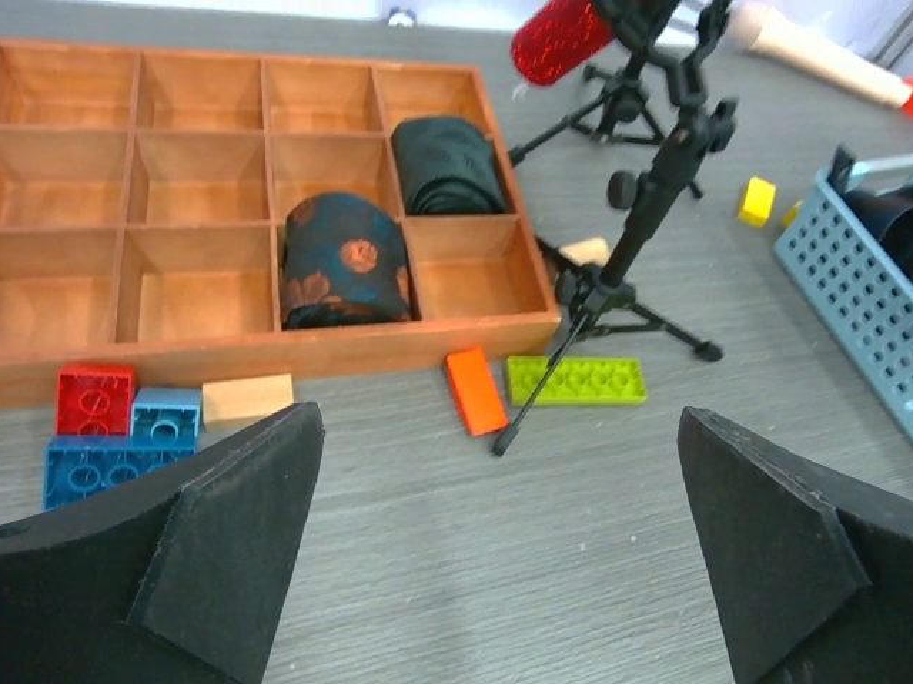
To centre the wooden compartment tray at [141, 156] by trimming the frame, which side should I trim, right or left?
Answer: right
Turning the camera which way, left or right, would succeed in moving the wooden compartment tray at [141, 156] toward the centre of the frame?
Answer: left
